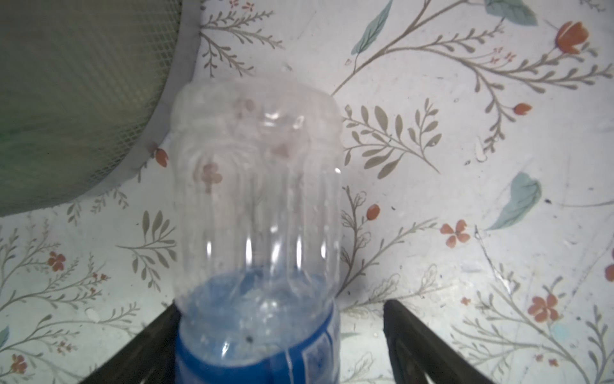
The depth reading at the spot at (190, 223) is 11.1 centimeters.
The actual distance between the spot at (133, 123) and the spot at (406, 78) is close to 12.7 centimeters.
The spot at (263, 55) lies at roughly 10.9 centimeters from the camera.
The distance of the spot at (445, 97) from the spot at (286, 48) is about 7.7 centimeters.
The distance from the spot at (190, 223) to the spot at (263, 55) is 8.9 centimeters.
